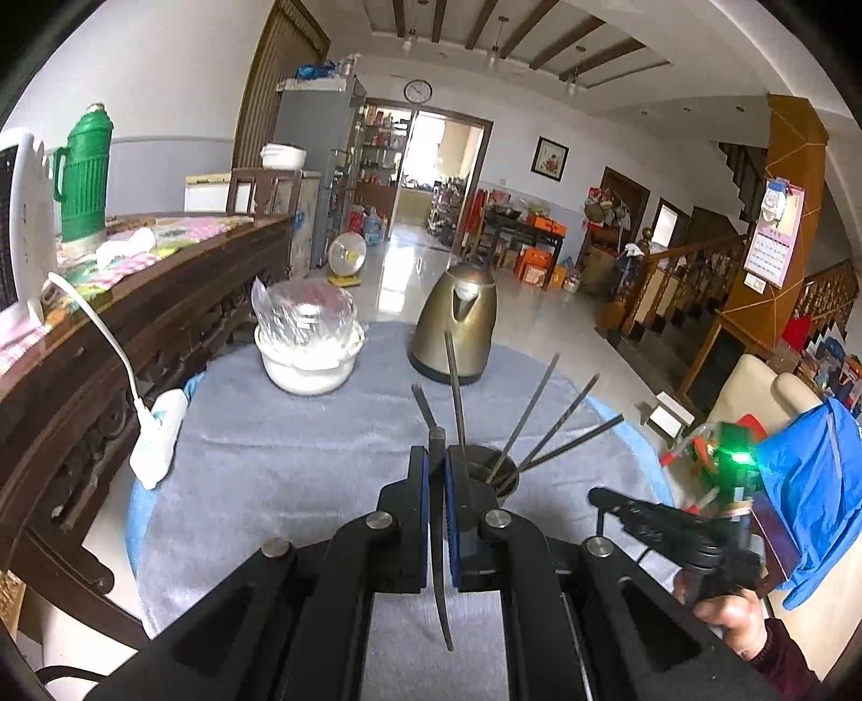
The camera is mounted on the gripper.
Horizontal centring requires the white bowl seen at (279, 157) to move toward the right.
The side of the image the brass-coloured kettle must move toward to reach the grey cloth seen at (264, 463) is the left.
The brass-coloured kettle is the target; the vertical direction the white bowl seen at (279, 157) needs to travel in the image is down.
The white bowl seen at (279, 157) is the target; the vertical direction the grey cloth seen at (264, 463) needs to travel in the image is up.
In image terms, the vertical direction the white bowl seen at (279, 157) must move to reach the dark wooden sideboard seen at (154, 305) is down.
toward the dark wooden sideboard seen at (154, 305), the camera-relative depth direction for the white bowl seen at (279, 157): closer
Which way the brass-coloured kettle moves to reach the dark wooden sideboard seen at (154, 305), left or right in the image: left.
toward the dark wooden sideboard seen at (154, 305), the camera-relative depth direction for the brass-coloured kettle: closer
